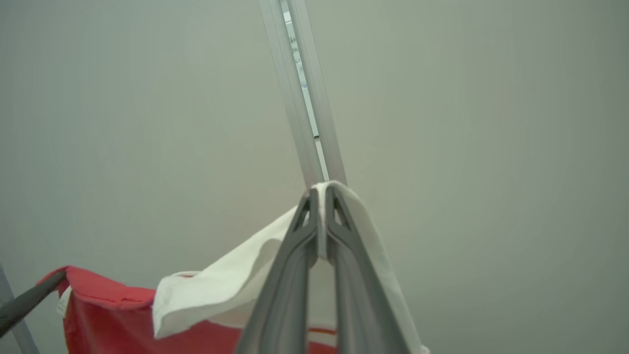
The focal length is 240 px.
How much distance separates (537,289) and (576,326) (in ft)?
0.357

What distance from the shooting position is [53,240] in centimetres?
59.7

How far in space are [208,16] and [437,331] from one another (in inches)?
29.74

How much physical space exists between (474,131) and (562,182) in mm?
174

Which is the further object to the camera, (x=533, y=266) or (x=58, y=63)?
(x=58, y=63)

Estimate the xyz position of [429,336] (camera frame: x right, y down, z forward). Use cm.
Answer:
(22.5, 31.6, 47.1)

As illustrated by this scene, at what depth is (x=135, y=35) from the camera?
18.92 inches

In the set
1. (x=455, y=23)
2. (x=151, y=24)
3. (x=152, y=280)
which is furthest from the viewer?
(x=152, y=280)

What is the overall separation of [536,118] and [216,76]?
0.583 metres

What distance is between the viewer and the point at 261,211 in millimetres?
497

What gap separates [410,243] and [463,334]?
0.208m

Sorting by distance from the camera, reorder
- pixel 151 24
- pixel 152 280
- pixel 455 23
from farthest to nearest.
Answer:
pixel 152 280, pixel 151 24, pixel 455 23

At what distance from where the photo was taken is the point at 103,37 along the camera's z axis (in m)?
0.490

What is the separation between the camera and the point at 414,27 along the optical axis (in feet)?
1.355

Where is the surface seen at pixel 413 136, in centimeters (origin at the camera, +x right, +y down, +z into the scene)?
(17.7, -7.1, 43.9)

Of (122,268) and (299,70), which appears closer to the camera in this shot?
(299,70)

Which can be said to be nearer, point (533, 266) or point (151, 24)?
point (533, 266)

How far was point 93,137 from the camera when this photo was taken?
20.91 inches

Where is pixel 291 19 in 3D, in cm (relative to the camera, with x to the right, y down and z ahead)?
(-4.4, -28.4, 43.2)

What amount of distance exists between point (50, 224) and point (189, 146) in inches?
18.65

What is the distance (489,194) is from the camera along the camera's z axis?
0.427 m

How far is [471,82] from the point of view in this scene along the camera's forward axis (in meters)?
0.412

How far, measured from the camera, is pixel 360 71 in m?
0.437
